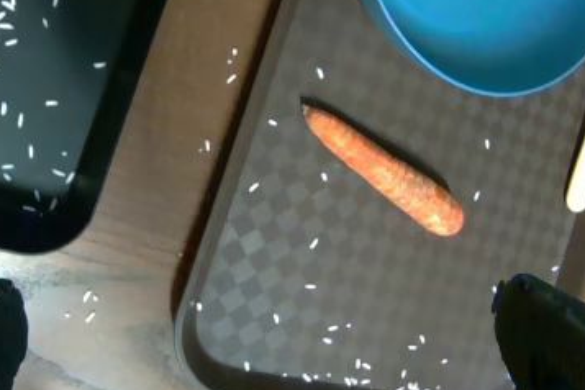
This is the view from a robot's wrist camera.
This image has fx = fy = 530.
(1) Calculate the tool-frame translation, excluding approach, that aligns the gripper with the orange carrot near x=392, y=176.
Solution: right 8.4 cm, then down 10.4 cm
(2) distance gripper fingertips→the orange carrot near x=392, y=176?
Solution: approx. 24.6 cm
